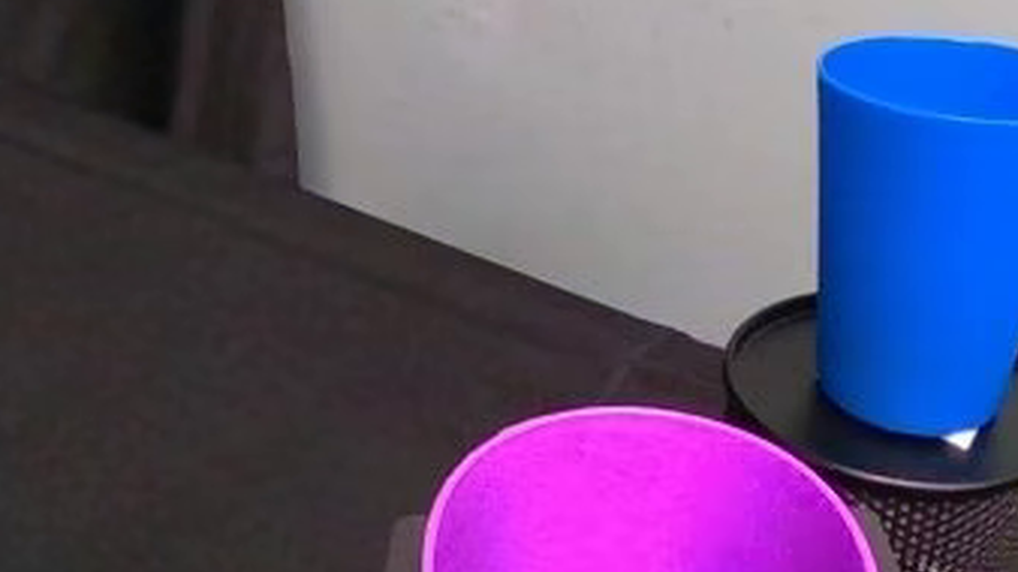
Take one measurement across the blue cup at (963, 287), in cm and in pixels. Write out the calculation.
Actual span ≈ 9.4 cm
Endpoints: (963, 40), (963, 428)
Apparent span = 428 − 40 = 388 px
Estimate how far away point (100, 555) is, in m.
0.36
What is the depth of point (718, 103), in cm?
78.3
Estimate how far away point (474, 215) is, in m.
0.96
